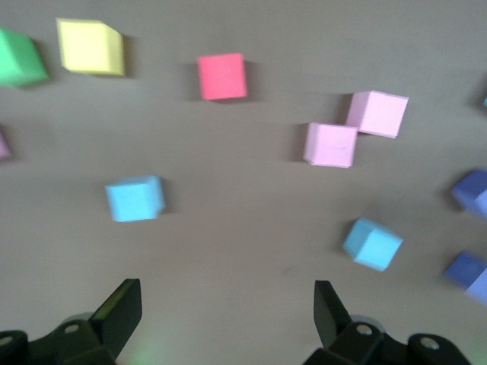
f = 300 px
### From the wrist camera view, how far is the light blue block near [370, 243] from the fingertips? Round it.
39 cm.

### Left/right offset of the pink cube near [376, 113] with respect to the end effector? Round it.
Right by 21 cm.

### Shift needed to aim at the yellow block near [90, 46], excluding any forward motion? Round it.
Left by 21 cm and up by 24 cm.

### Tell me which way, left or right, the TCP should go for the pink block near [222, 71].
Left.

### The yellow block near [90, 46] — depth? Round it.
41 cm.

